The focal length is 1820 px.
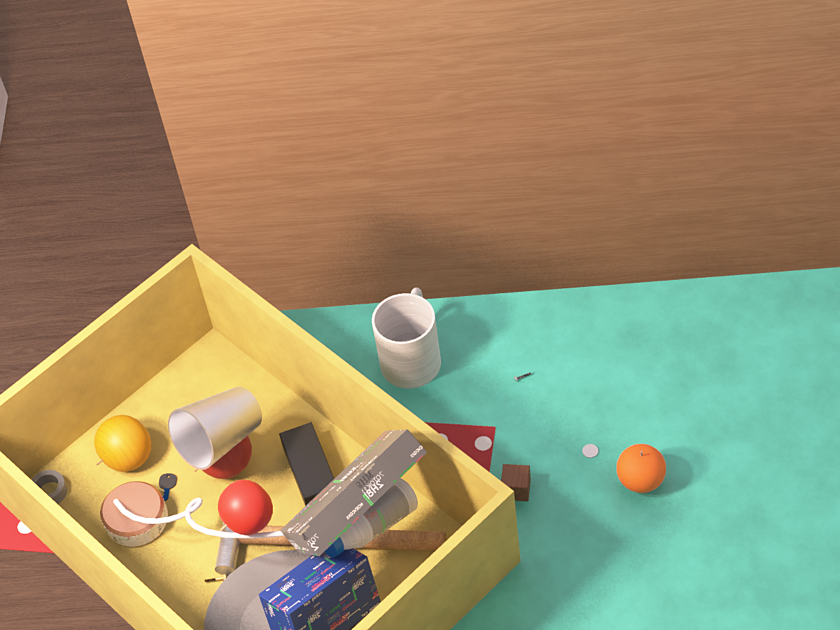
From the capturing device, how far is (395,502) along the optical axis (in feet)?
7.482

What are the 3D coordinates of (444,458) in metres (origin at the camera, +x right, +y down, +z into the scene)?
(0.031, 0.179, 2.267)

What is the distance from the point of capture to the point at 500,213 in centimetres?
298.9

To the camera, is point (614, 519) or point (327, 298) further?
point (327, 298)

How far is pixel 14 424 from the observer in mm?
2397

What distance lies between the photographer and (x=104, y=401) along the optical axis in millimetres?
2516

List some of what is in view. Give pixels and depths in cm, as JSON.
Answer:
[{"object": "coin", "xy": [590, 451], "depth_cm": 243.0}, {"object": "box", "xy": [353, 491], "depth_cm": 218.4}]

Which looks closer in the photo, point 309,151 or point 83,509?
point 83,509

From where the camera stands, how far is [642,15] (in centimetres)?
264.7

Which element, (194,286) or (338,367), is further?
(194,286)

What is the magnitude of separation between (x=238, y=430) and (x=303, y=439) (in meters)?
0.123

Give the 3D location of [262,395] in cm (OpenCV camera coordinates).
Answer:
(-21.9, 11.1, 253.3)

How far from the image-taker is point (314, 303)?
3164 mm

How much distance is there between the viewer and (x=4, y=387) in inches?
134.31

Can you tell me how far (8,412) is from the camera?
7.791 feet

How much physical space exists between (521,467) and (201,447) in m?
0.418

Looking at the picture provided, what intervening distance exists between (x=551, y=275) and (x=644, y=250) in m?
0.164

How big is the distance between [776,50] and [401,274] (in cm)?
76.1
